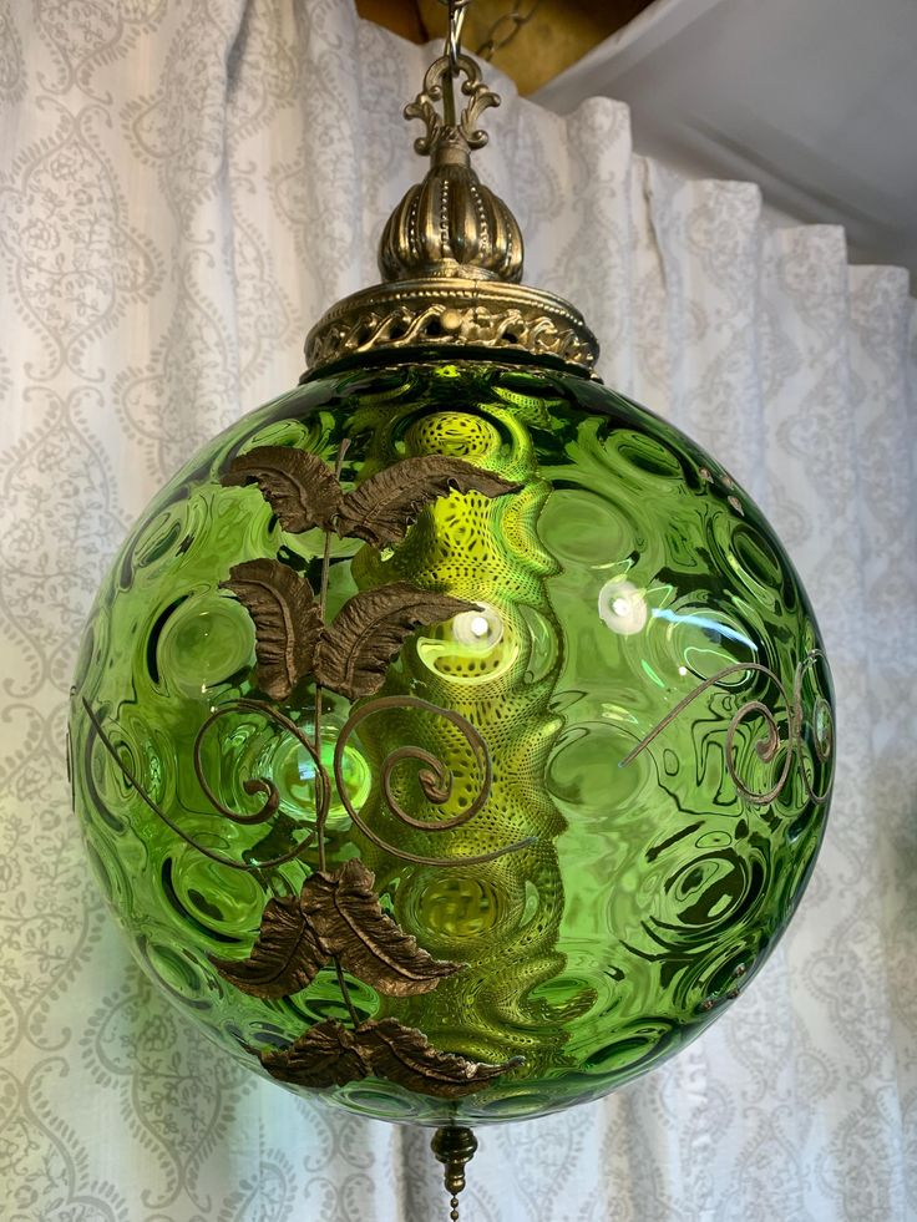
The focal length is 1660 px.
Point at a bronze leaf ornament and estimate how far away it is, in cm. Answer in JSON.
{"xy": [351, 675], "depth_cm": 67.4}
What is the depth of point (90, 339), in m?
1.150
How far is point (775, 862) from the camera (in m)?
0.744
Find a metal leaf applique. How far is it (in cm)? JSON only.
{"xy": [379, 1060], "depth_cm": 70.1}
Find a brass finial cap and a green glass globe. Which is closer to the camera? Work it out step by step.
Brass finial cap: at (452, 255), depth ≈ 88.8 cm
Green glass globe: at (450, 740), depth ≈ 66.8 cm
Compare the depths: 66.8 < 88.8
Answer: green glass globe
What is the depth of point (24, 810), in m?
1.049
